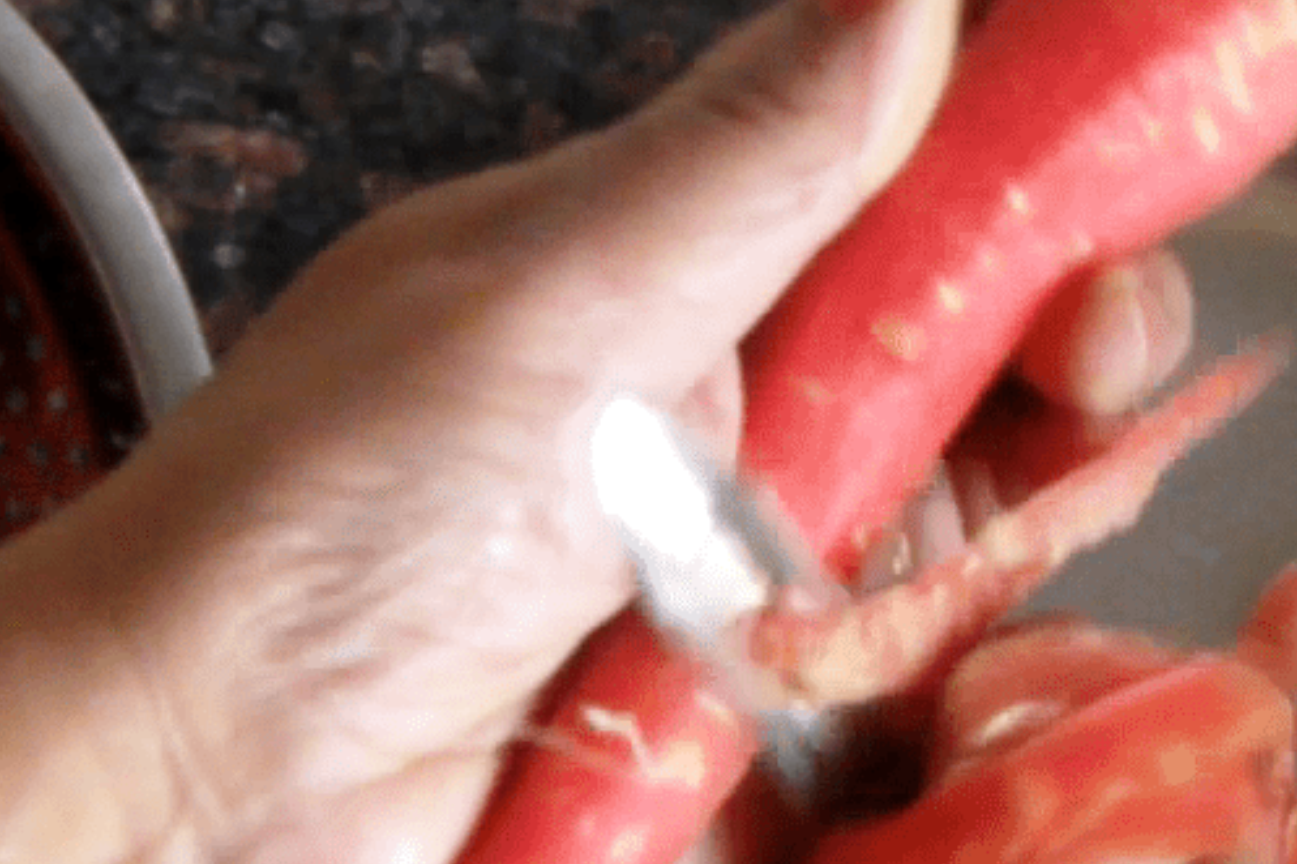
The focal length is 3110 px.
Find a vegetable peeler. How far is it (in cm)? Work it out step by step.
Pixel: (713, 578)
Edge pixels: (619, 392), (823, 786)
Span in the image = sqrt((823 - 619)^2 + (786 - 392)^2) = 444 px
Actual span: about 5.5 cm
Depth = focal length * actual span / span in the image = 3110 * 5.5 / 444 = 38.5 cm
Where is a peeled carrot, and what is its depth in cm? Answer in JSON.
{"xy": [899, 377], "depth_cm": 39.9}
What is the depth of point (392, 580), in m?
0.365
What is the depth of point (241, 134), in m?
0.490
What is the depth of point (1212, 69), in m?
0.402
